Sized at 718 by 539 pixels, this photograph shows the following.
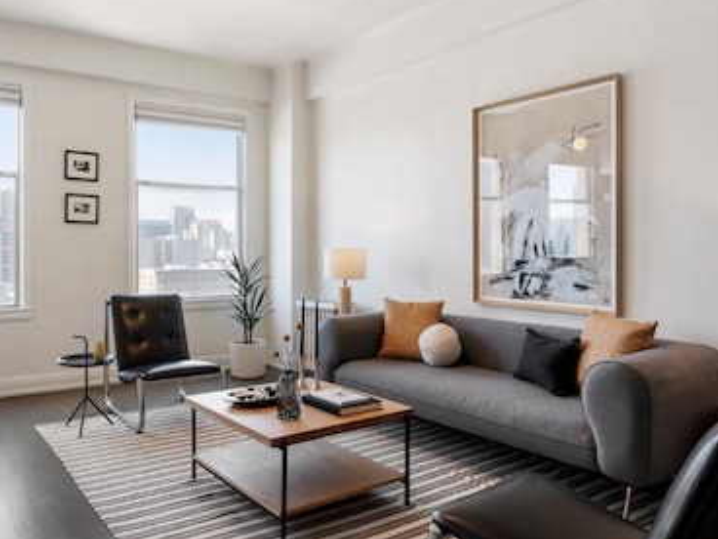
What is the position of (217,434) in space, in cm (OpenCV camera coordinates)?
(-90, 105, 365)

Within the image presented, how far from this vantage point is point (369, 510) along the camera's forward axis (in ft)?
8.85

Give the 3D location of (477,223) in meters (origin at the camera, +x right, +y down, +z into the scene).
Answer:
(0.79, -0.31, 4.36)

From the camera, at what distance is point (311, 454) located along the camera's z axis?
306cm

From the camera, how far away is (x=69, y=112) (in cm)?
480

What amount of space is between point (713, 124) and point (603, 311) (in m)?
1.09

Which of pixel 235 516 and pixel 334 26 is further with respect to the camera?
pixel 334 26

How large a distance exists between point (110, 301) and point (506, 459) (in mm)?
2776

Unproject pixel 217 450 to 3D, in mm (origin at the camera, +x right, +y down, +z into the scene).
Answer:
(-757, 963, 3063)

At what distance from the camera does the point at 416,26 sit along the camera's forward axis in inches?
184

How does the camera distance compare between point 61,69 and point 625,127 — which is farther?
point 61,69

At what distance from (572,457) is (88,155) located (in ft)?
14.1

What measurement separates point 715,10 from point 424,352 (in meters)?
2.34

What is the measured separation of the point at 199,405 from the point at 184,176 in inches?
129

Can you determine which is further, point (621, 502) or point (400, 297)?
point (400, 297)

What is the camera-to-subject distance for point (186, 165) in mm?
5605

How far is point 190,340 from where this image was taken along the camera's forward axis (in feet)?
18.2

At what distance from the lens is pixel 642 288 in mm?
3577

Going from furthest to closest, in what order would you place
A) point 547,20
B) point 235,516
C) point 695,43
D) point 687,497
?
point 547,20 > point 695,43 > point 235,516 > point 687,497

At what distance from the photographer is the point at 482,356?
13.1 feet

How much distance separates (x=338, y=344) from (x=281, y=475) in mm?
1590

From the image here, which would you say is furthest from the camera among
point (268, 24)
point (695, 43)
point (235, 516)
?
point (268, 24)

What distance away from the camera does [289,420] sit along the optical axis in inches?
104
